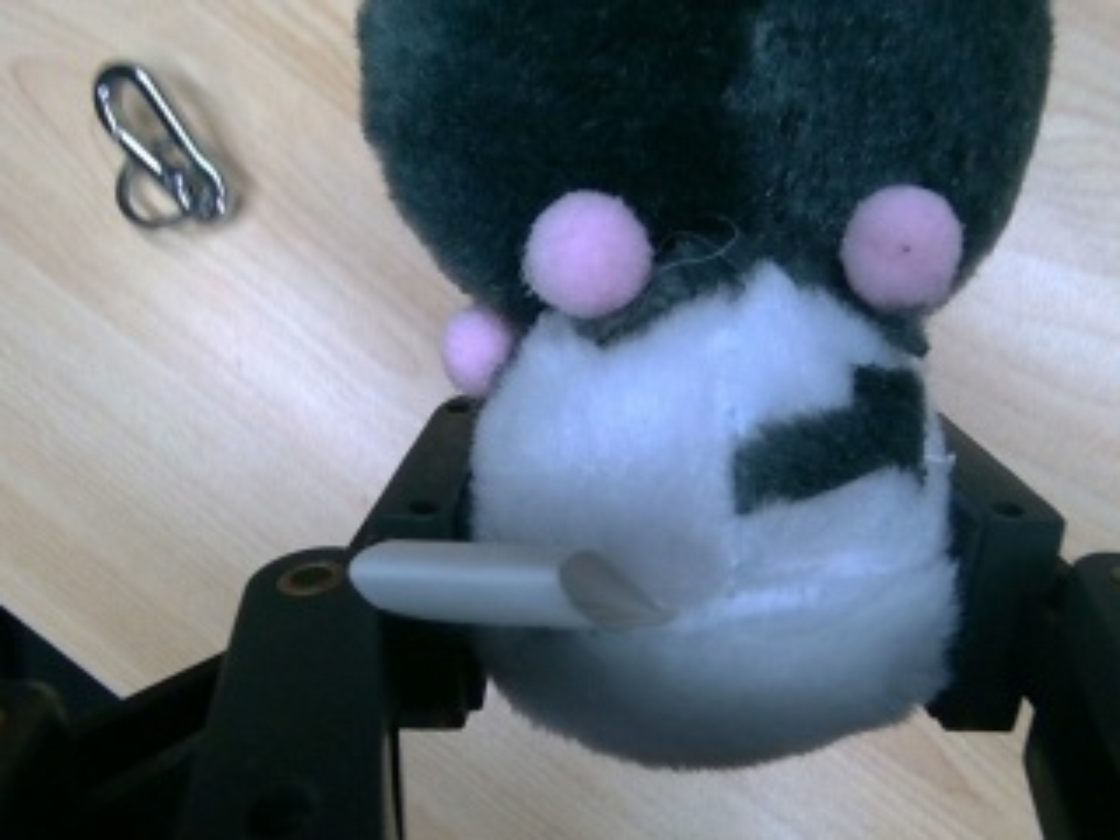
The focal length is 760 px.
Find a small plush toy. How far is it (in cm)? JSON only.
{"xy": [705, 180], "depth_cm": 5.7}
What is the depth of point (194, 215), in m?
0.214
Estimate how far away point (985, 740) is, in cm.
20.6
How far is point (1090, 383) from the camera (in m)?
0.202
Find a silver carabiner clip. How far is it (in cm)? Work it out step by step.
Location: (169, 155)
Edge pixels: (95, 85), (190, 219)
Apparent span = sqrt((190 - 95)^2 + (219 - 85)^2) = 164 px
Actual span: about 4.3 cm
Depth = focal length * actual span / apparent span = 760 * 4.3 / 164 = 19.9 cm
